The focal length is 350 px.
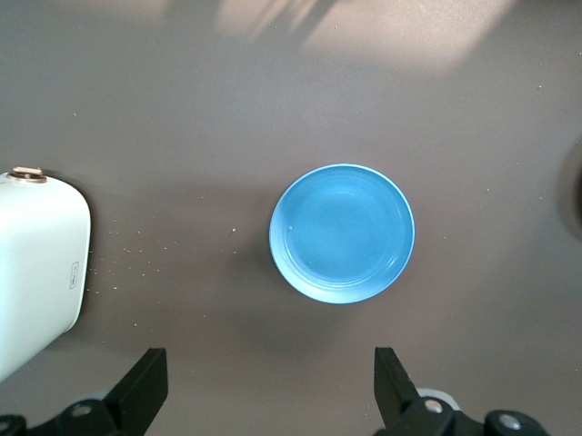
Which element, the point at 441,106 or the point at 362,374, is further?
the point at 362,374

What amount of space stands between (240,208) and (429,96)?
0.30 metres

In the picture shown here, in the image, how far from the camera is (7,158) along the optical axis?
0.47 meters

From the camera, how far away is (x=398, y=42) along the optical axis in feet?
1.49

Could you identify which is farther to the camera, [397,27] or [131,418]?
[397,27]

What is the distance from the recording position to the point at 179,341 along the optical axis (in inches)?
21.28

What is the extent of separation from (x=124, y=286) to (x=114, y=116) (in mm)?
242

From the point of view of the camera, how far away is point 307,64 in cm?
45.6

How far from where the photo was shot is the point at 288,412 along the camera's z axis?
1.881ft

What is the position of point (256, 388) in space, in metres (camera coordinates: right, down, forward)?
(-0.060, 0.267, 0.562)

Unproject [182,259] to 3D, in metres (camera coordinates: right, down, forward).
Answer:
(-0.162, 0.054, 0.511)

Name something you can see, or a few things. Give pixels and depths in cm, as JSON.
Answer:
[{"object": "blue plate", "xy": [343, 232], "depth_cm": 50.1}]

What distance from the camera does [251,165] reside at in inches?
19.03

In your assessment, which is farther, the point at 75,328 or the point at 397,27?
the point at 75,328

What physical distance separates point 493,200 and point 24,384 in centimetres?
76.8

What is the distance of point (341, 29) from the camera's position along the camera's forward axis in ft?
1.47

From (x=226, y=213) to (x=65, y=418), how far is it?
0.40m

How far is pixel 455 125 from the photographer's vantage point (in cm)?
47.8
